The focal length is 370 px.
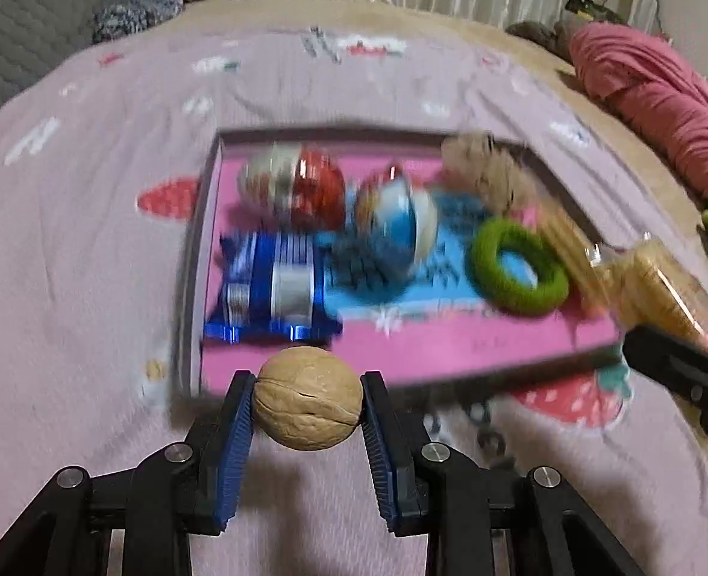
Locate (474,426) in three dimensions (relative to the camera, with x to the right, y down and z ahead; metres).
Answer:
(0.067, 0.074, 0.185)

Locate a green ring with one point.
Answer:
[519, 274]

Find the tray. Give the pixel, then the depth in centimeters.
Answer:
(197,259), 19.9 centimeters

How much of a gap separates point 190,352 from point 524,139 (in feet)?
1.40

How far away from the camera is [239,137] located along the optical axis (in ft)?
0.94

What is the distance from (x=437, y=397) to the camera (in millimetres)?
194

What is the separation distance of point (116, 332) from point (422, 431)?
177mm

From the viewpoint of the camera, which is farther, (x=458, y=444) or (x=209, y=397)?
(x=458, y=444)

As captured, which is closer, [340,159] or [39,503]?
[39,503]

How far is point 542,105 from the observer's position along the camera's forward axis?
511 mm

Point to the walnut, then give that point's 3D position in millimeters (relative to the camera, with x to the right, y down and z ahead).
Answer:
[307,398], at (-13, 31, 99)

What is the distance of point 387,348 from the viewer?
0.673 feet

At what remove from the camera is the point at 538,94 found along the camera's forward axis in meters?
0.55

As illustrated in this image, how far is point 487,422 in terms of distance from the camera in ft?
0.61

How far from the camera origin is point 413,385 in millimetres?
167

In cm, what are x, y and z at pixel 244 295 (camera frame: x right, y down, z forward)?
(-5.5, 0.4, 18.4)

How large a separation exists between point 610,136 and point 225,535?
0.79 m

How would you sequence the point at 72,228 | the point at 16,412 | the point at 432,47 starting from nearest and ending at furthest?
the point at 16,412
the point at 72,228
the point at 432,47

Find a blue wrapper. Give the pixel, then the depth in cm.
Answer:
(269, 289), 18.8 cm

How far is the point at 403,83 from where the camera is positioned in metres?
0.45

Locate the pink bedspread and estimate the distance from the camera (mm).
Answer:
(16, 295), 174 mm

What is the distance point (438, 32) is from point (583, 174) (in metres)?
0.75
